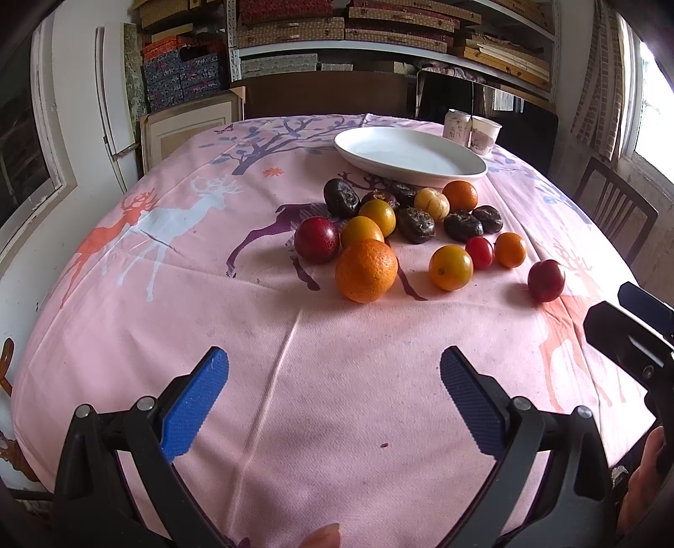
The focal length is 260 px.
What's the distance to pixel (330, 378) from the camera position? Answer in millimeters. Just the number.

148

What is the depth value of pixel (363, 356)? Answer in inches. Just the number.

6.2

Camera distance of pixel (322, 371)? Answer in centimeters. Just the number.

15.2

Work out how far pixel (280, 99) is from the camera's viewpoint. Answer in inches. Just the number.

42.1

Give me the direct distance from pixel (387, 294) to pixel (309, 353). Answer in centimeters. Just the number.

7.8

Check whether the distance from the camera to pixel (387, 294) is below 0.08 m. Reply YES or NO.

NO

